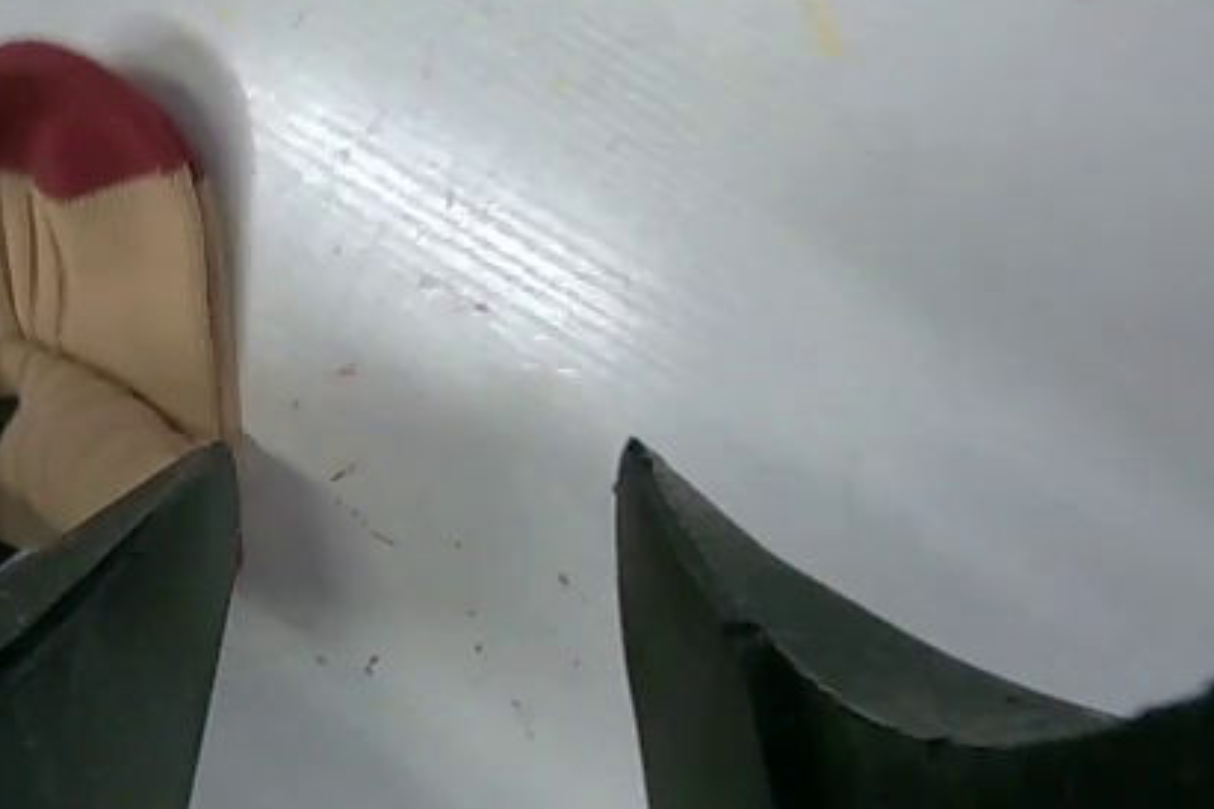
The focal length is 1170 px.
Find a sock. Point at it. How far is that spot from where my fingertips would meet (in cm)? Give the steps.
Where the fingertips would meet: at (422, 477), depth ~ 14.9 cm
Sock: at (90, 208), depth ~ 28.7 cm
Forward = object depth - fingertip depth = 28.7 - 14.9 = 13.8 cm
Right of the fingertips ~ -8.7 cm
Down from the fingertips ~ -5.0 cm
Straight-line distance = sqrt(forward**2 + right**2 + down**2) = sqrt(13.8**2 + (-8.7)**2 + (-5.0)**2) = 17.1 cm
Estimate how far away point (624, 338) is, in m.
0.26
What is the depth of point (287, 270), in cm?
29.1
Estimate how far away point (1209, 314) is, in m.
0.20
